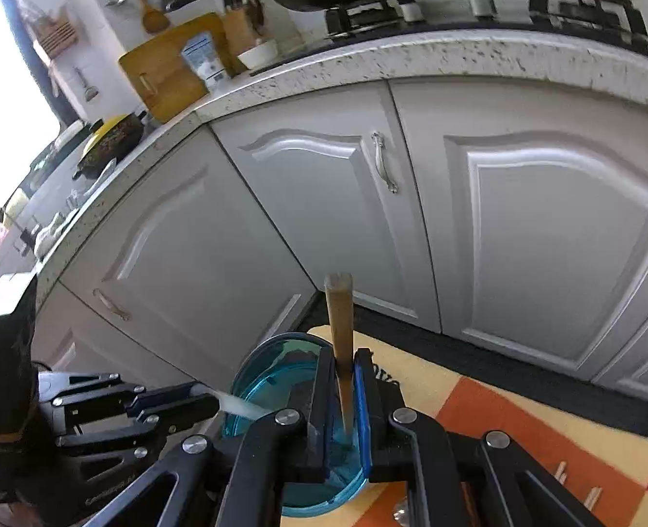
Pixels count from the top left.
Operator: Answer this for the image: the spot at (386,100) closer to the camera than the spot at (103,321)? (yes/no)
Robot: Yes.
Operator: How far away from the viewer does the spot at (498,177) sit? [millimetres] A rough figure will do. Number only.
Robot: 326
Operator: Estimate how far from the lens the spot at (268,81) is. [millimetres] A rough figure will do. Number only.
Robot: 385
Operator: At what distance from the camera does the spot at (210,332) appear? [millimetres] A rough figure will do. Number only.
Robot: 741
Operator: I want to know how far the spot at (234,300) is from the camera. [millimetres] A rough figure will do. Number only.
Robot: 785
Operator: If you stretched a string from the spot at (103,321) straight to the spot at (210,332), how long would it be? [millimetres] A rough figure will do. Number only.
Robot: 299
